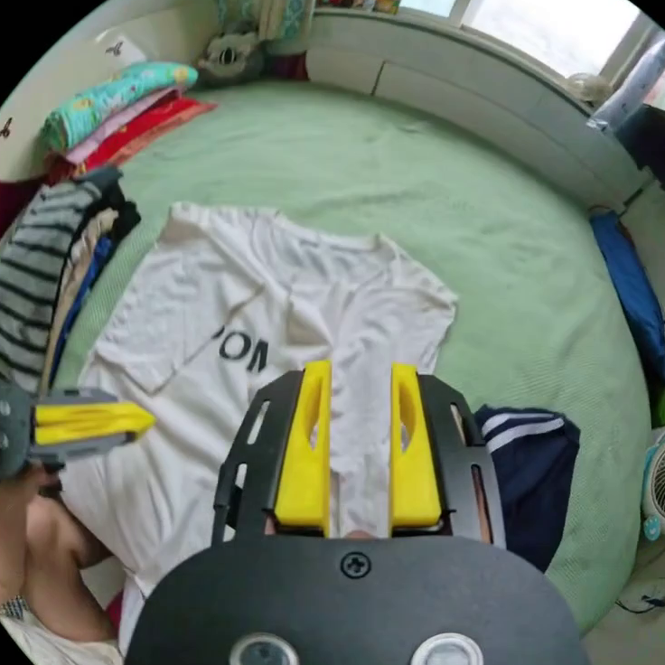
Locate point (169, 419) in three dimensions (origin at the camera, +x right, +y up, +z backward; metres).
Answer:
(-0.204, -0.097, -0.265)

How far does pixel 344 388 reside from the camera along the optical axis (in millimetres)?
286

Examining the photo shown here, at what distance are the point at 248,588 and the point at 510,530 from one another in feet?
1.093

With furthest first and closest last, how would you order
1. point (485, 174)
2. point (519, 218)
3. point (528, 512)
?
point (485, 174), point (519, 218), point (528, 512)

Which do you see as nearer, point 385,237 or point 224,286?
point 224,286

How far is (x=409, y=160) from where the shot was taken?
596 mm

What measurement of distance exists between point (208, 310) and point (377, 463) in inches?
11.52

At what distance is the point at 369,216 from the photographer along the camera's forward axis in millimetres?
444

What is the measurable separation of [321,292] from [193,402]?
0.714 feet

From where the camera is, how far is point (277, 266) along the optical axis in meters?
0.366

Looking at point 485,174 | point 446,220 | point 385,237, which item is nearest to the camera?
point 385,237

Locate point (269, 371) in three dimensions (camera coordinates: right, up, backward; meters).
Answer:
(-0.076, -0.045, -0.296)

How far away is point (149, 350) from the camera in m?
0.302

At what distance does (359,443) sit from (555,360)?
15.27 inches

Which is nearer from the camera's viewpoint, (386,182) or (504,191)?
(386,182)

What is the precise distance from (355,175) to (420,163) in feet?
0.758

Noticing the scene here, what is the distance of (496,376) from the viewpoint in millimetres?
310

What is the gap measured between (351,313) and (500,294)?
0.283 meters

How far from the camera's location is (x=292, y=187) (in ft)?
1.528

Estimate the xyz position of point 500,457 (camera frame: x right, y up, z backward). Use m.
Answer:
(0.169, -0.123, -0.197)

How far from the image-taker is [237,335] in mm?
316

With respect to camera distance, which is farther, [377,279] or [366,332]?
[377,279]

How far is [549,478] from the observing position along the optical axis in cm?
21.5
